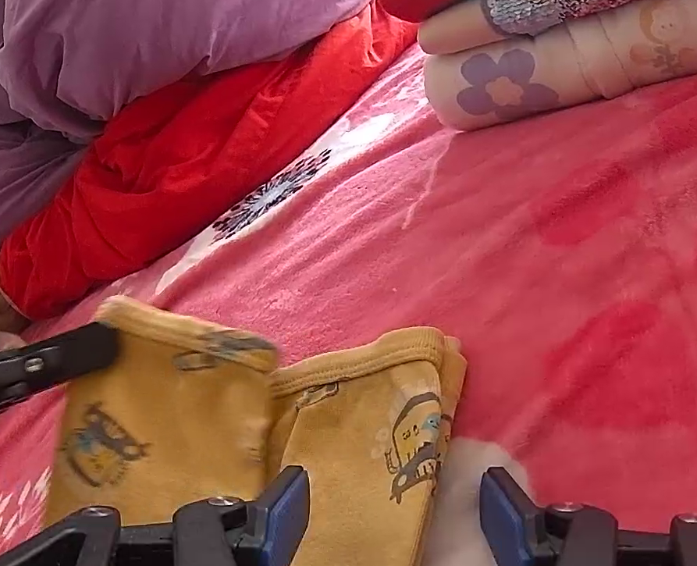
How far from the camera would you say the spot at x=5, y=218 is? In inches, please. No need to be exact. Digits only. 26
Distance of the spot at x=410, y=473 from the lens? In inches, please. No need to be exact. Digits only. 6
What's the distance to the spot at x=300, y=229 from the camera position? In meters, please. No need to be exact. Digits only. 0.37
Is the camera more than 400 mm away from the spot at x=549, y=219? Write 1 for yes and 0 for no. 0
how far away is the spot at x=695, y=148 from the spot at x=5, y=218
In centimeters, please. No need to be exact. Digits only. 74
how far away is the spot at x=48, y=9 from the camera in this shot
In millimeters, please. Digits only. 469
